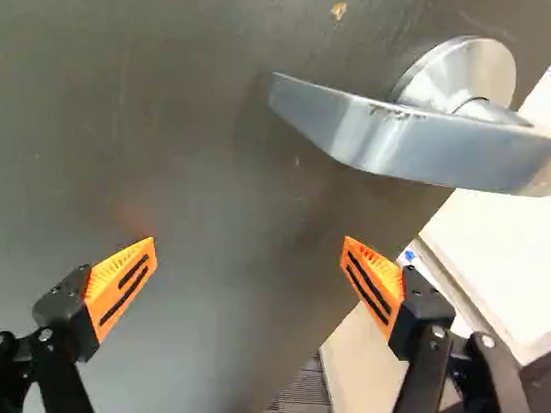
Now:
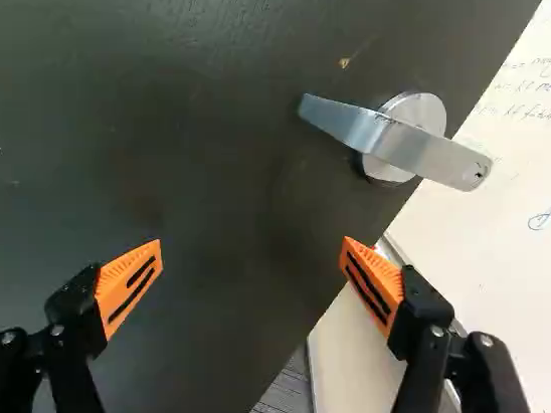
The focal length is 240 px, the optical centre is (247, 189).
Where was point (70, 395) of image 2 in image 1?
on the gripper
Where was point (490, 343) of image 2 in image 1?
on the gripper
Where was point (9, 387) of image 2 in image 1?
on the gripper
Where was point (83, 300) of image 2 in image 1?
on the gripper
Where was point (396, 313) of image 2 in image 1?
on the gripper
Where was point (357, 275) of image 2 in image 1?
on the gripper
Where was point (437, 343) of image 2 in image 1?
on the gripper
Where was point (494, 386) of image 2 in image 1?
on the gripper
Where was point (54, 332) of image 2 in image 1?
on the gripper
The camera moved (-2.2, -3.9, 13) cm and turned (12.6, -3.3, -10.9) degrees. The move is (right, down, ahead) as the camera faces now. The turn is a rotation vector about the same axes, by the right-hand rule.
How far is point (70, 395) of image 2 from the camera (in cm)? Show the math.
In image 1: it moves with the camera, so can't triangulate
Depth by eye ≈ 7.9 cm
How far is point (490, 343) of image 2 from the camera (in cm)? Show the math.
In image 1: it moves with the camera, so can't triangulate
Depth by eye ≈ 9.7 cm
